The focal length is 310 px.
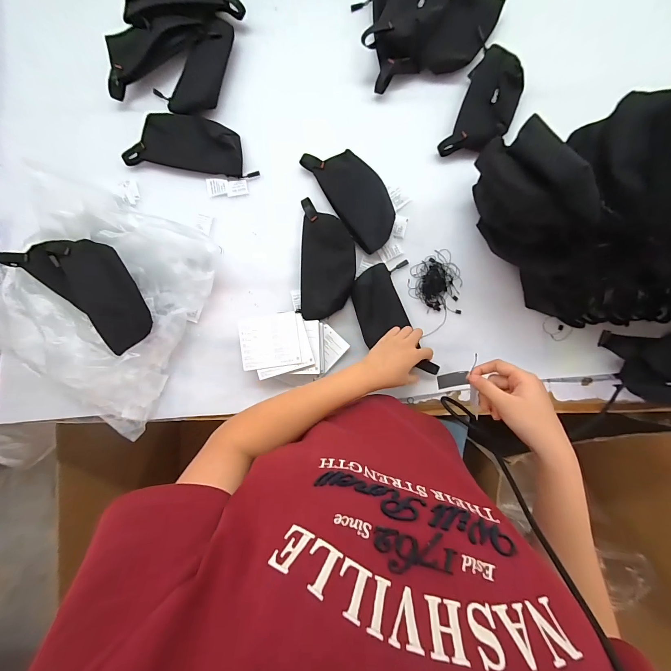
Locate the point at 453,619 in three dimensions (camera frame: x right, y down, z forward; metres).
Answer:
(0.069, 0.166, 0.180)

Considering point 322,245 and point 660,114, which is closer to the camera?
point 660,114

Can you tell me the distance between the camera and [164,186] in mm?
613

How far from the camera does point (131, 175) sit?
0.60 m

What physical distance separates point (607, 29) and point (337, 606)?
1.14 meters

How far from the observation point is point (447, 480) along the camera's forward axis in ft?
0.98

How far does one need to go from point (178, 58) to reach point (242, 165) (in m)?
0.24

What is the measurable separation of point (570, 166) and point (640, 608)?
1.28m

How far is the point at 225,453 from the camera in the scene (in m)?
0.34

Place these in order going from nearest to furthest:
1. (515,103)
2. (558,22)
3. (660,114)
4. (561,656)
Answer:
(561,656), (660,114), (515,103), (558,22)

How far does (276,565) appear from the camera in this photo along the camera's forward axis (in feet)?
0.61

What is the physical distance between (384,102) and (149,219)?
0.49m

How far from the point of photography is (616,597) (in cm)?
94.2

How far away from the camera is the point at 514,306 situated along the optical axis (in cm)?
57.0

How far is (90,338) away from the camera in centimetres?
52.4

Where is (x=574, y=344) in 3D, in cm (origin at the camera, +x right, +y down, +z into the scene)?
(42.9, 1.6, 55.2)

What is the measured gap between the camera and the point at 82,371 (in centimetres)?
51.0

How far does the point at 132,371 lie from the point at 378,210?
1.738 feet

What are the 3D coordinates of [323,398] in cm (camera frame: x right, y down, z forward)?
(-1.6, 8.5, 41.2)

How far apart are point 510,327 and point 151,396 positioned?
2.239ft

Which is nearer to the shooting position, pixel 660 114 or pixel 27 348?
pixel 660 114

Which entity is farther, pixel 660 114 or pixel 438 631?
pixel 660 114

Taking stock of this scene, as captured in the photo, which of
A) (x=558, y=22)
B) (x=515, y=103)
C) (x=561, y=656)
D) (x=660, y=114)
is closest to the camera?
(x=561, y=656)
